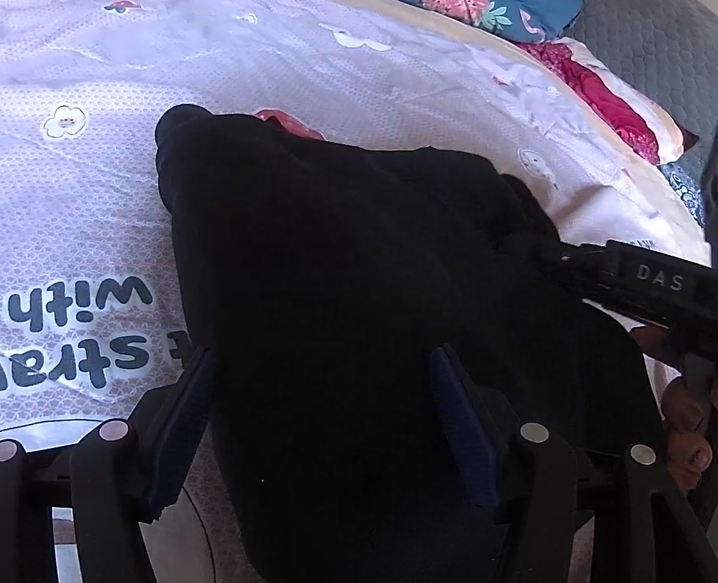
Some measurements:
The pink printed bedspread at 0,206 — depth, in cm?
14.3 cm

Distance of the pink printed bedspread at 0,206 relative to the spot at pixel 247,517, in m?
0.194 m

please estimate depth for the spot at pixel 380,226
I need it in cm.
15.8 cm

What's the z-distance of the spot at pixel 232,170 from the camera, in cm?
15.9 cm

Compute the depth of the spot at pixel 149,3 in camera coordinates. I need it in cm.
30.1 cm

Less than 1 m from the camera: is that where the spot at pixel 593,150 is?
yes

